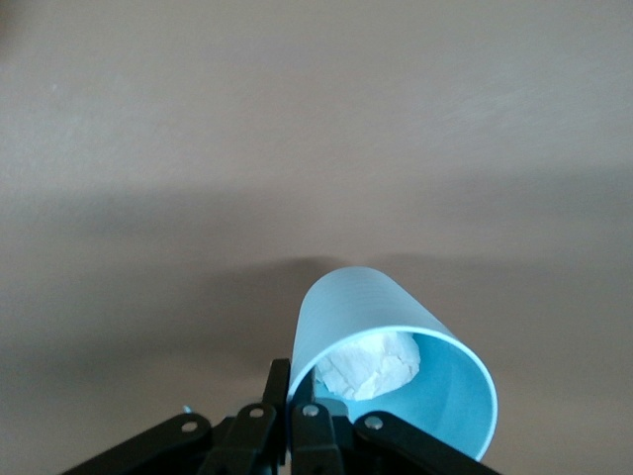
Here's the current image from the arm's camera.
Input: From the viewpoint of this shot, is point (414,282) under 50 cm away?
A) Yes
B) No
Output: A
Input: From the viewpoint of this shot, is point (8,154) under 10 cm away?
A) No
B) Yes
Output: A
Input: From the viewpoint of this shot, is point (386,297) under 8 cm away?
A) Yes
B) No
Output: B
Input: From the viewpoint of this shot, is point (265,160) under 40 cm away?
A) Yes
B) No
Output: A
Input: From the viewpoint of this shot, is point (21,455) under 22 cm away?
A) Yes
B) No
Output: B
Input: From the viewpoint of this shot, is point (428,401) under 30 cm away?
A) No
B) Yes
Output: B
